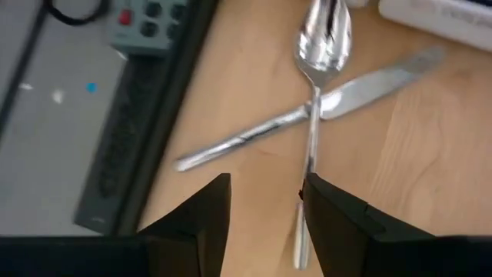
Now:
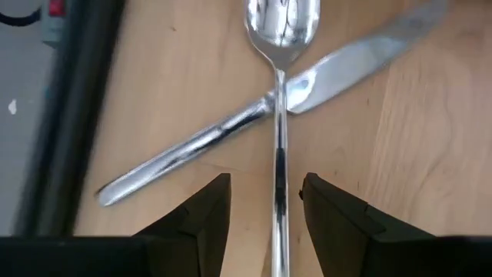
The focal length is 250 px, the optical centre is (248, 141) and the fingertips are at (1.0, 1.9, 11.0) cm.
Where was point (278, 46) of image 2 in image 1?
[317, 70]
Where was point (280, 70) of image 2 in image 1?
[317, 87]
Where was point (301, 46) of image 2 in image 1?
[334, 72]
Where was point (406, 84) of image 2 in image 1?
[410, 105]
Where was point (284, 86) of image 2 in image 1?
[318, 99]
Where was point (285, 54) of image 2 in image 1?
[322, 76]
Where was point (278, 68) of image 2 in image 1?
[316, 86]
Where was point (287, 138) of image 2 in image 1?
[317, 137]
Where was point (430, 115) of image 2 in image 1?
[427, 130]
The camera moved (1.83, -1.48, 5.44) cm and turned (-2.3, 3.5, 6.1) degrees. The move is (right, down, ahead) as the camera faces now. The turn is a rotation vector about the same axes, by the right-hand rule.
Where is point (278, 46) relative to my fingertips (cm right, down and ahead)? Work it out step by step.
Same point in image 1: (317, 70)
Lens distortion: small
With the camera's turn undone = (317, 70) rotated by (2.3, -3.5, -6.1) degrees = (293, 54)
Parallax in x = 293 - 278 = 15 px
Pixels from centre = 293 - 248 = 45 px
Depth = (focal length * move right - pixels from centre * move ahead) / parallax = (250 * 1.83 - 45 * 5.44) / 15 = (457.5 - 244.8) / 15 = 212.7 / 15 = 14.2 cm
Right of the camera = (x - centre x) * depth / focal length = (278 - 248) * 14.2 / 250 = 1.7 cm
Down from the camera = (y - centre y) * depth / focal length = (46 - 141) * 14.2 / 250 = -5.4 cm
From the fingertips = (right, down, depth) - fingertips = (1.7, -5.4, 14.2) - (1.0, 1.9, 11.0) = (0.7, -7.3, 3.2) cm
If I closed now, would that point be between the fingertips? no
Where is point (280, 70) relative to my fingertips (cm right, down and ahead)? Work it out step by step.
Same point in image 1: (317, 87)
Lens distortion: small
With the camera's turn undone = (317, 87) rotated by (2.3, -3.5, -6.1) degrees = (295, 71)
Parallax in x = 295 - 280 = 15 px
Pixels from centre = 295 - 248 = 47 px
Depth = (focal length * move right - pixels from centre * move ahead) / parallax = (250 * 1.83 - 47 * 5.44) / 15 = (457.5 - 255.68) / 15 = 201.82 / 15 = 13.5 cm
Right of the camera = (x - centre x) * depth / focal length = (280 - 248) * 13.5 / 250 = 1.7 cm
Down from the camera = (y - centre y) * depth / focal length = (70 - 141) * 13.5 / 250 = -3.8 cm
From the fingertips = (right, down, depth) - fingertips = (1.7, -3.8, 13.5) - (1.0, 1.9, 11.0) = (0.7, -5.7, 2.5) cm
If I closed now, would that point be between the fingertips? no
